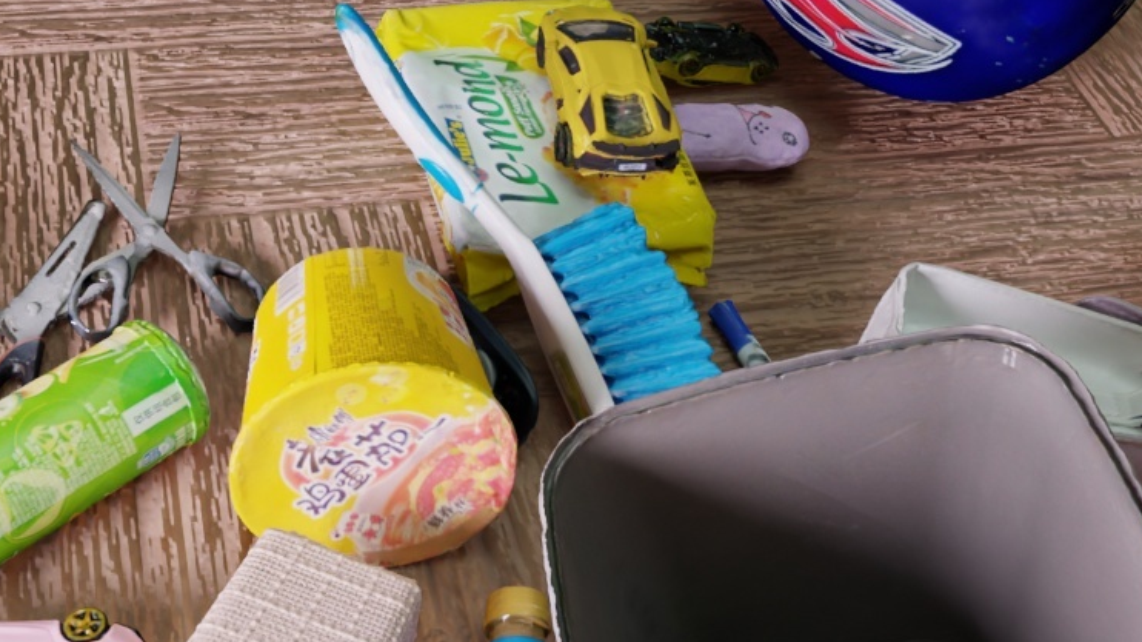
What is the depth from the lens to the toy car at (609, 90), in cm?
83.5
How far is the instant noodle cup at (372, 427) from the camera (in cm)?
70.0
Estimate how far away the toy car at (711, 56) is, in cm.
97.9
